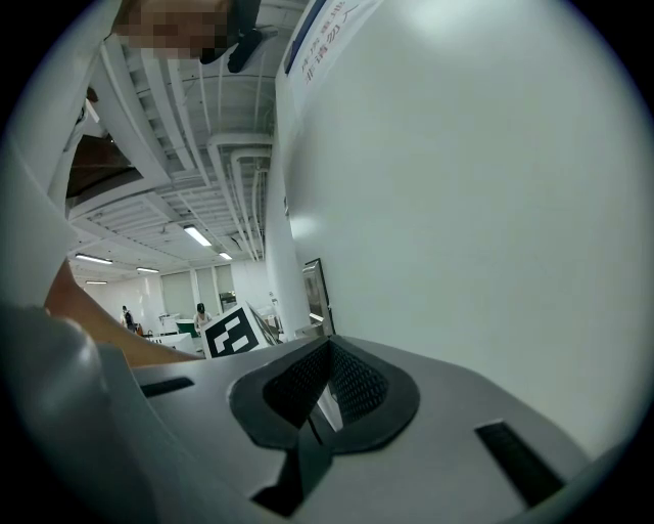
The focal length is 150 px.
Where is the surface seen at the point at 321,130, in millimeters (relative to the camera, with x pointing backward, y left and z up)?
(-192, 13, 197)

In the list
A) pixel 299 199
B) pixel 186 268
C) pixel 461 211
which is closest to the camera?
pixel 461 211

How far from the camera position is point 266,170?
1315 mm

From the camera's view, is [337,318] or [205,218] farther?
[205,218]

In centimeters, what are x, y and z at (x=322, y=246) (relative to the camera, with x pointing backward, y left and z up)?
(-24.4, 1.2, 2.4)

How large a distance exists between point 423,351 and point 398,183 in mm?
141

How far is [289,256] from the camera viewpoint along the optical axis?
33.46 inches

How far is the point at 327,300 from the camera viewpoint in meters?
0.25

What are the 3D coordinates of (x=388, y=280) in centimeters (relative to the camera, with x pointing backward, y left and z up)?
(-13.6, -5.4, -1.8)

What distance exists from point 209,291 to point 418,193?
5.23 meters

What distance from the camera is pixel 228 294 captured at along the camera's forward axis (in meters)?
3.99

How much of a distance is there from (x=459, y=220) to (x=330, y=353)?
0.12 m

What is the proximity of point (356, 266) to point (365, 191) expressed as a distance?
0.269 ft

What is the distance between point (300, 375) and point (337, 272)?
0.498 feet

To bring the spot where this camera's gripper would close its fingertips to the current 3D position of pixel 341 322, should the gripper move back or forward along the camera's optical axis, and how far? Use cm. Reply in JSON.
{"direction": "forward", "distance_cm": 11.8}

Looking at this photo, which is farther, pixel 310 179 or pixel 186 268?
pixel 186 268

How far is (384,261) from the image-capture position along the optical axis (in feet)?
0.45

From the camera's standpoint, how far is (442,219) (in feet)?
0.28

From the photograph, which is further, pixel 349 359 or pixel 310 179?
pixel 310 179

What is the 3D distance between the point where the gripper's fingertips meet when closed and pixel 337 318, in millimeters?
136

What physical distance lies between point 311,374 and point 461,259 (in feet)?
0.38

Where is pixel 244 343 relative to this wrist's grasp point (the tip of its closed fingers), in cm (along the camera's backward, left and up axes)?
(-1.6, 7.2, -2.3)

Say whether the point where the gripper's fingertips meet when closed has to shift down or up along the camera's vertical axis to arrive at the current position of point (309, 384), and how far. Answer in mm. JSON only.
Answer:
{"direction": "down", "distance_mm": 21}

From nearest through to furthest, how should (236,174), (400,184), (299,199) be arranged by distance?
(400,184), (299,199), (236,174)

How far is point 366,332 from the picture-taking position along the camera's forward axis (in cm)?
17.5

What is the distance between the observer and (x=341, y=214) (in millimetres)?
186

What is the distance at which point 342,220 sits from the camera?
18.5 cm
